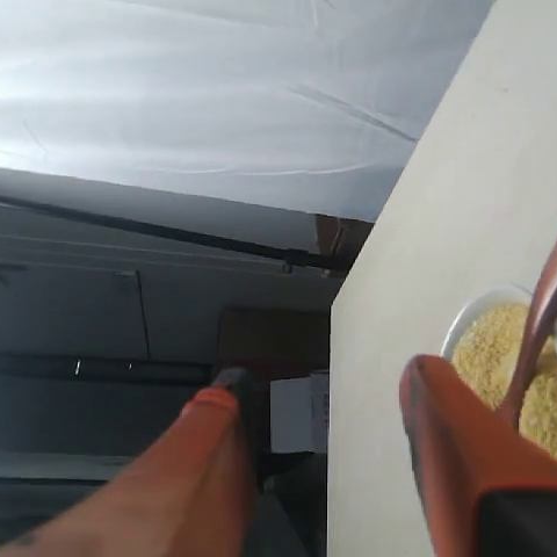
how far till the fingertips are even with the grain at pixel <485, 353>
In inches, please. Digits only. 5
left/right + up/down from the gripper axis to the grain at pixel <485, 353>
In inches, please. 3 to the right, 2 down
